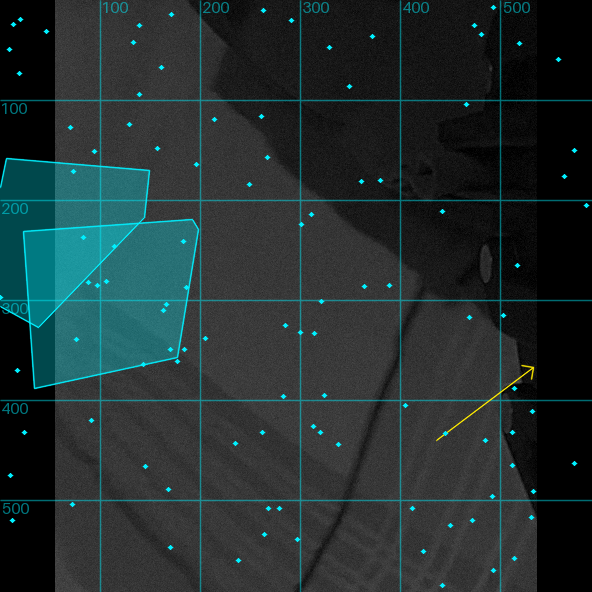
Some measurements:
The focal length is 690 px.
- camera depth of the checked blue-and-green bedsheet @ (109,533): 0.290 m
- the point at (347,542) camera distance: 0.202 m
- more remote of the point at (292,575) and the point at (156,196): the point at (156,196)
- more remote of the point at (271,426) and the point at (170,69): the point at (170,69)
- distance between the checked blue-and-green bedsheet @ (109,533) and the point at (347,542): 0.136 m
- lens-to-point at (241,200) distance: 0.245 m
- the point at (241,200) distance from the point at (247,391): 0.068 m
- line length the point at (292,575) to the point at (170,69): 0.207 m
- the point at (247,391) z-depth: 0.237 m
